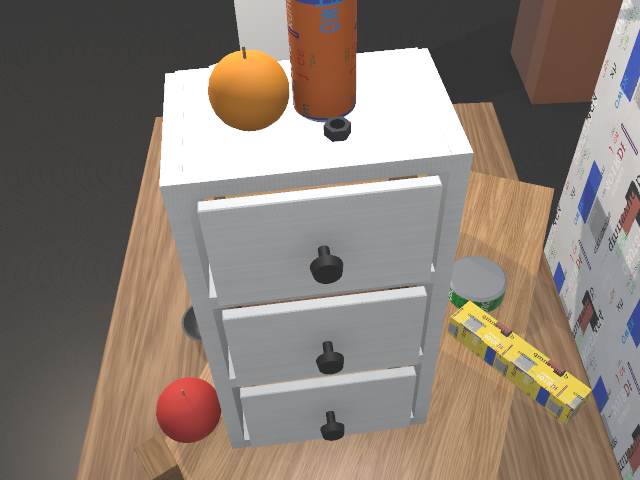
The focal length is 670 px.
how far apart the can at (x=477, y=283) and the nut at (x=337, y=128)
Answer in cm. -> about 47.4 cm
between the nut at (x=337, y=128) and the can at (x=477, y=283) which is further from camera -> the can
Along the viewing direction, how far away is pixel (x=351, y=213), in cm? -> about 53.9 cm
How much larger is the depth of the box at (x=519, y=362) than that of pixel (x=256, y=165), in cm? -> about 33.2 cm
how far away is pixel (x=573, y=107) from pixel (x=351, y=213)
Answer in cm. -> about 251.6 cm
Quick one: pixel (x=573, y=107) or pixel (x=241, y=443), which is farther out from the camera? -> pixel (x=573, y=107)
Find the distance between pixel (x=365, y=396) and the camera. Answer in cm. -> about 75.3 cm
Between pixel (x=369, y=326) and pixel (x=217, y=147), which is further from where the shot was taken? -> pixel (x=369, y=326)
